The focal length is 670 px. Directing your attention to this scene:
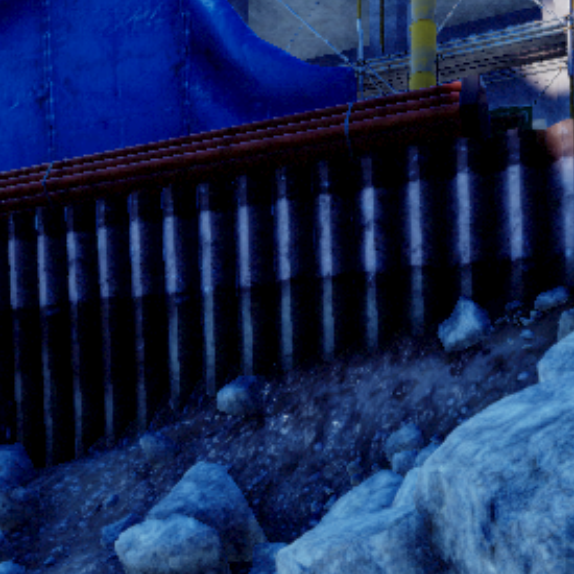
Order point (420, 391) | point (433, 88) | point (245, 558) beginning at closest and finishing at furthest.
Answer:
1. point (245, 558)
2. point (420, 391)
3. point (433, 88)

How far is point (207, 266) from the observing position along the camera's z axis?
26.3 feet

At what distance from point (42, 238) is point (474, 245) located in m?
5.60

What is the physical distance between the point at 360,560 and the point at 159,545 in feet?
8.43

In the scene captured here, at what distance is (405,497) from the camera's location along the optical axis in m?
2.94

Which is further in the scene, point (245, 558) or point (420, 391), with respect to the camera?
point (420, 391)

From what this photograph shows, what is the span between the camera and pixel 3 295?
31.4 ft

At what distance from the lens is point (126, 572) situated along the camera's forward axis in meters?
4.81

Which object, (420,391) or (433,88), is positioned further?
(433,88)

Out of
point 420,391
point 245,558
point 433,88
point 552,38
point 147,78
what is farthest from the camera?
point 147,78

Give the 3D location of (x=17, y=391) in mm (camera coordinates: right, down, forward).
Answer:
(-3535, 1460, 9127)

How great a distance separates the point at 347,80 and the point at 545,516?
1360cm

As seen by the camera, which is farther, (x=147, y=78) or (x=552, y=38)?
(x=147, y=78)

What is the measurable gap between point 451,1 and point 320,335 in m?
14.2

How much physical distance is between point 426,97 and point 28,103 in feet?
44.4

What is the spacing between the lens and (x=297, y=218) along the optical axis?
767cm

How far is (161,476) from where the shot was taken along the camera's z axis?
21.9 ft

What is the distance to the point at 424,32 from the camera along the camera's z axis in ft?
41.0

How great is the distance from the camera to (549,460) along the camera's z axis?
1.67 metres

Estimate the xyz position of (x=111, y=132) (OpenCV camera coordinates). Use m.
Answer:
(-4.00, -3.41, 16.96)

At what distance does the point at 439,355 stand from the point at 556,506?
4.92 meters

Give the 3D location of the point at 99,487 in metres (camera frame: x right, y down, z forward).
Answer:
(-1.99, 2.18, 7.08)

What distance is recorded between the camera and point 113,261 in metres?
8.72
